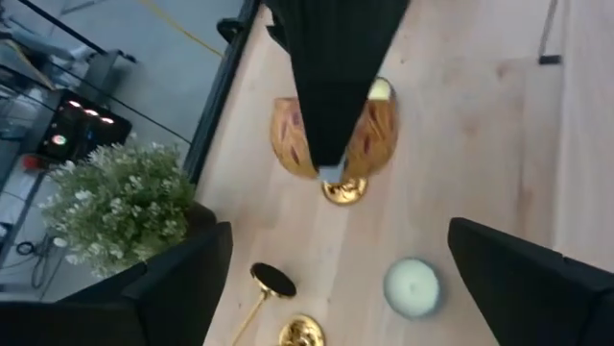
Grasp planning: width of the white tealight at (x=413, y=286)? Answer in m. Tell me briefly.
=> Just about 0.06 m.
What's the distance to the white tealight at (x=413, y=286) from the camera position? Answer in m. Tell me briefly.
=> The white tealight at (x=413, y=286) sits about 0.32 m away.
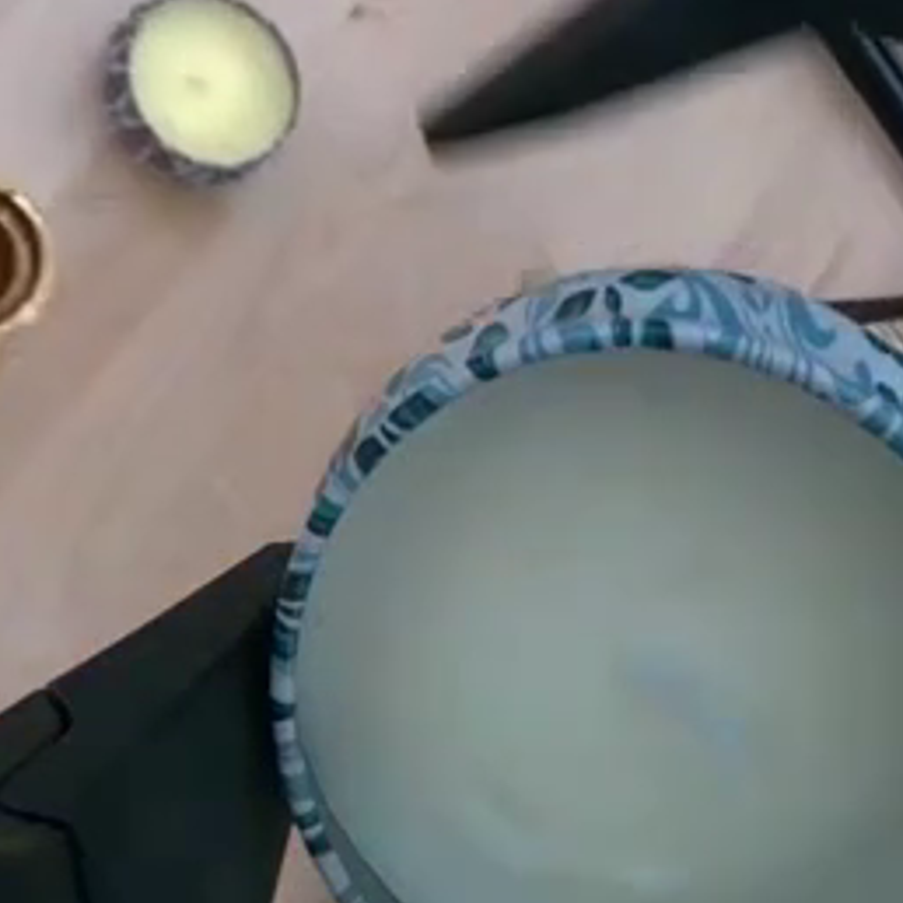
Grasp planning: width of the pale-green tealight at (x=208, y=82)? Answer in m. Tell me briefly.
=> Just about 0.06 m.
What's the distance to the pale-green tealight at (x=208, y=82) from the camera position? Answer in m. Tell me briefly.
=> The pale-green tealight at (x=208, y=82) sits about 0.37 m away.
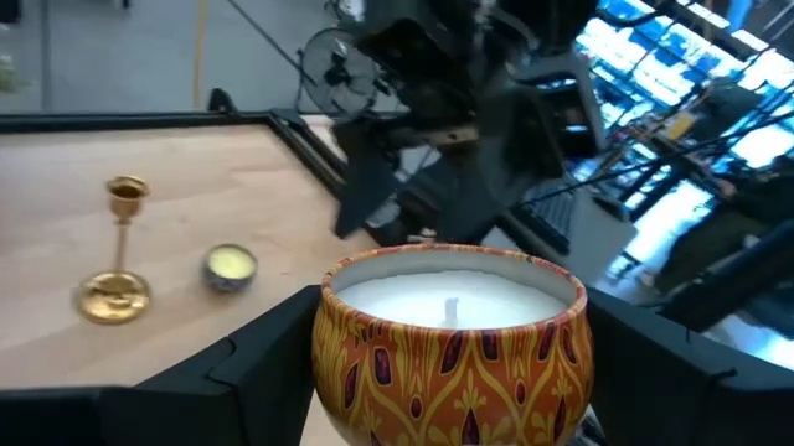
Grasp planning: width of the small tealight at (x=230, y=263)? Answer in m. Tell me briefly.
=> Just about 0.06 m.
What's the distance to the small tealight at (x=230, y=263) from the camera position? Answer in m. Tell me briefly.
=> The small tealight at (x=230, y=263) sits about 0.50 m away.
